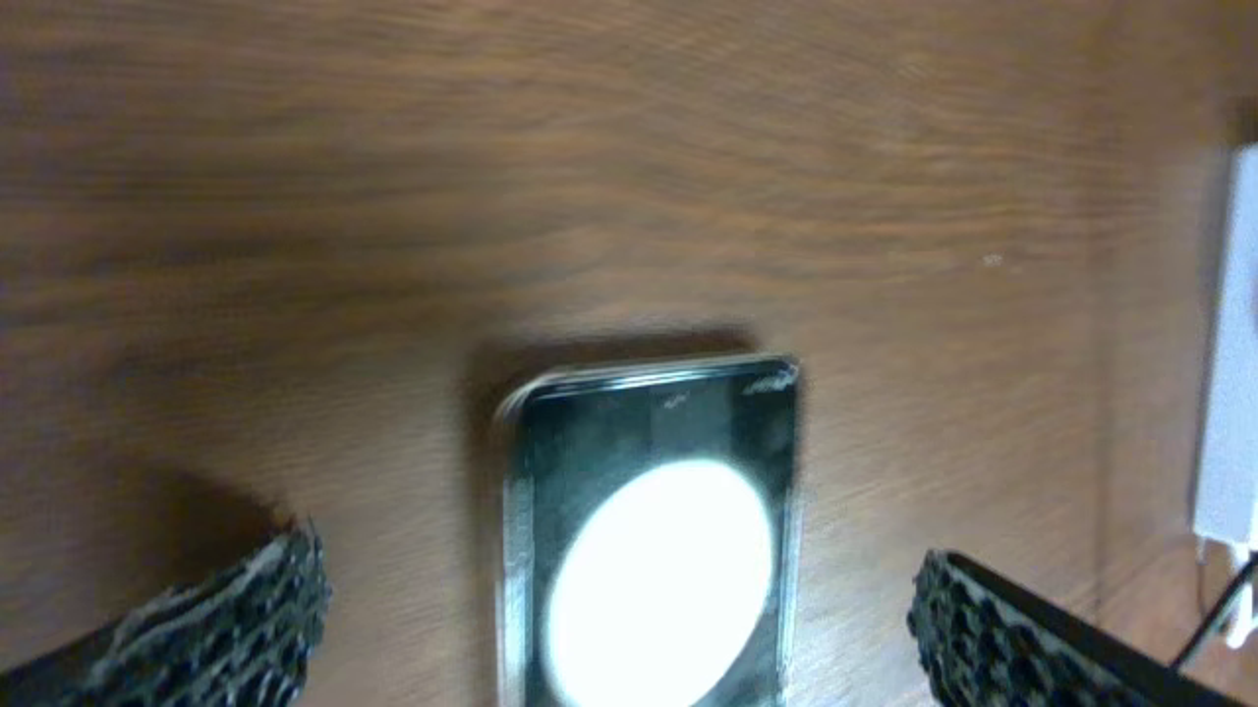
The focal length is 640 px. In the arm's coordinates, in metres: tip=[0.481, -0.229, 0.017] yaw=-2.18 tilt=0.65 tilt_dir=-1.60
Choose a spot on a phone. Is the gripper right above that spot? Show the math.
Phone: pixel (643, 503)
Going straight down, the gripper lands at: (554, 527)
Offset right in the image ≈ 0.019 m
Offset up in the image ≈ 0.000 m
Image right, in the arm's axes = (cos(yaw), sin(yaw)) = (cos(-2.18), sin(-2.18)) = (-0.572, -0.820)
Image up, in the arm's axes = (-sin(yaw), cos(yaw)) = (0.820, -0.572)
Move = offset right × image right + offset up × image up = 0.019 × (-0.572, -0.820) + 0.000 × (0.820, -0.572) = (-0.011, -0.016) m
Target = tip + move = (0.481, -0.229) + (-0.011, -0.016) = (0.470, -0.245) m
Length of the move = √((-0.011)² + (-0.016)²) = 0.019 m
Lined up (within 0.02 m)? 0.019 < 0.02, so yes
